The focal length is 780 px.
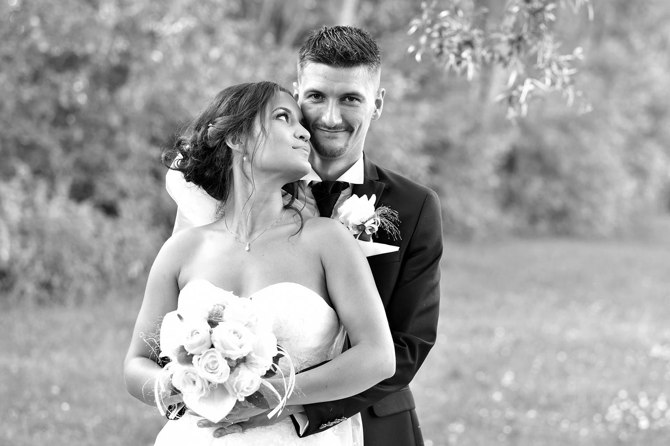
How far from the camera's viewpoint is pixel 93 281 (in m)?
9.49

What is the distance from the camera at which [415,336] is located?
2861 millimetres

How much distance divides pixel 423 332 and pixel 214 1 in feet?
28.2

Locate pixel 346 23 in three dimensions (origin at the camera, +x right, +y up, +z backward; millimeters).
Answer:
(182, 3250, -12625)

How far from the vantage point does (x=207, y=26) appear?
10.8 metres

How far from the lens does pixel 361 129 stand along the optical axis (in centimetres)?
308

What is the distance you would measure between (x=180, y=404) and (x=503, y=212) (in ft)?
61.0

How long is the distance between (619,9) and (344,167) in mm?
18298

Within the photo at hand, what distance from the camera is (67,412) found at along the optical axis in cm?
601

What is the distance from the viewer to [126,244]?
988 cm

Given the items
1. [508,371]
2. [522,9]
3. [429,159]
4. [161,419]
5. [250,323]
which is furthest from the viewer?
[429,159]

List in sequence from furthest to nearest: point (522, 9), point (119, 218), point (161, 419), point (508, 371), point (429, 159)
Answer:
point (429, 159), point (119, 218), point (508, 371), point (161, 419), point (522, 9)

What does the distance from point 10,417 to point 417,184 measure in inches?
162

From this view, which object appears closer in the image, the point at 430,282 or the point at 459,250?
the point at 430,282

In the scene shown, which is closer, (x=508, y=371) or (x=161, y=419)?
(x=161, y=419)

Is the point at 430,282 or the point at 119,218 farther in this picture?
the point at 119,218

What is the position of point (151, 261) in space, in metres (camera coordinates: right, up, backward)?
(-2.42, -0.51, -10.24)

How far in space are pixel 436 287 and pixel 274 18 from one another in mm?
13217

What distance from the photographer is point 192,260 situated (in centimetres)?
280

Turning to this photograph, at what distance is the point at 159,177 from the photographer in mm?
10914

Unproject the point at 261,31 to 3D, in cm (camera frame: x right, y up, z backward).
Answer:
(-138, 357, -1450)

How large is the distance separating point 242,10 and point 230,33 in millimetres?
4361

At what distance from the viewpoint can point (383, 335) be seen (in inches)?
102
